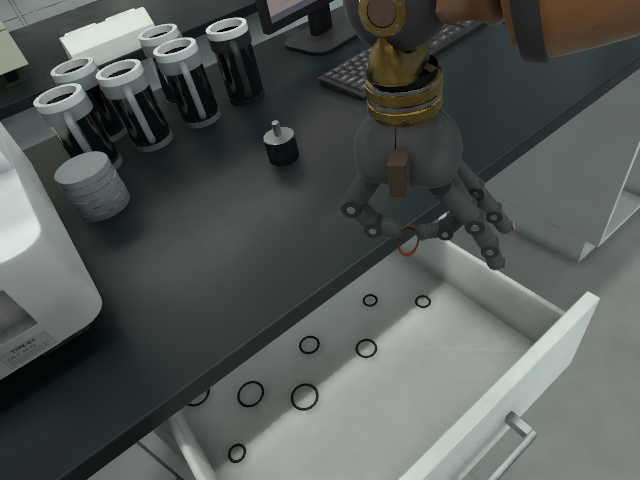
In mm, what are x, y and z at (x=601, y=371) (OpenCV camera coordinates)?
(804, 376, 1263)

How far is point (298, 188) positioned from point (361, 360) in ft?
0.929

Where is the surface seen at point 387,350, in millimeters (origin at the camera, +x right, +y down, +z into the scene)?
(103, 168, 673)

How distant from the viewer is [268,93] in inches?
37.65

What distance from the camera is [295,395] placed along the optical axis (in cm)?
64.7

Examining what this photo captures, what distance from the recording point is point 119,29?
1258 millimetres

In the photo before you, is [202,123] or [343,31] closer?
[202,123]

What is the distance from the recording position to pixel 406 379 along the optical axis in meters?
0.636

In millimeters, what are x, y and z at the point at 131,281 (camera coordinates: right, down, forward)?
(-263, 58, 616)

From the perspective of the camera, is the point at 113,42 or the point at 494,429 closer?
the point at 494,429

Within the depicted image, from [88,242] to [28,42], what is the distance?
50.78 inches

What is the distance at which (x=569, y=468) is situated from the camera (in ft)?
3.636

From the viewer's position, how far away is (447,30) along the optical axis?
3.219 feet

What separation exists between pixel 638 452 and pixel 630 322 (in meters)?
0.402

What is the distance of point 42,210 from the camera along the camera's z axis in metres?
0.538

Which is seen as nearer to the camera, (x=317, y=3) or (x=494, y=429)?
(x=494, y=429)

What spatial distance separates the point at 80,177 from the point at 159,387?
374 mm

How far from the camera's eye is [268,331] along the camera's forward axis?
52.6 centimetres

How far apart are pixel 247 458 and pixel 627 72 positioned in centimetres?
91.5

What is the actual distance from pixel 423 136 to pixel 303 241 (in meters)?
0.301

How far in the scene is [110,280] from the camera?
624mm

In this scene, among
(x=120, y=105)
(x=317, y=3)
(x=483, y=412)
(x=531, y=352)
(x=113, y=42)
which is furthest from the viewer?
(x=113, y=42)

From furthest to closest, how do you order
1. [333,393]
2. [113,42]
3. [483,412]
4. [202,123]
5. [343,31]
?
[113,42] > [343,31] > [202,123] > [333,393] > [483,412]
